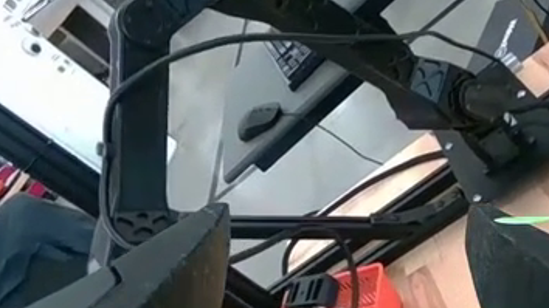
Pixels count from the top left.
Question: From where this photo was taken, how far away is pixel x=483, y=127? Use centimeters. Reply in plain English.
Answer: The range from the camera to pixel x=483, y=127 is 52.0 cm.

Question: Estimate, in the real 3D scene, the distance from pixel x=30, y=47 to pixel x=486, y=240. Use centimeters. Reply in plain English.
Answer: The distance from pixel x=30, y=47 to pixel x=486, y=240 is 466.1 cm.

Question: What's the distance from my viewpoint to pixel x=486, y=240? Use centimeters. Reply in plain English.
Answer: Pixel x=486, y=240 is at a depth of 9.5 cm.

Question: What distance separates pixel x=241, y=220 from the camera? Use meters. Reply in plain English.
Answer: Seen from the camera, pixel x=241, y=220 lies at a depth of 0.590 m.

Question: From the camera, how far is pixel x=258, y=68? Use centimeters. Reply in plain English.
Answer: In this image, the depth of pixel x=258, y=68 is roughly 127.1 cm.

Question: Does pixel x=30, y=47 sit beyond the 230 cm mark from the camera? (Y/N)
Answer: Y

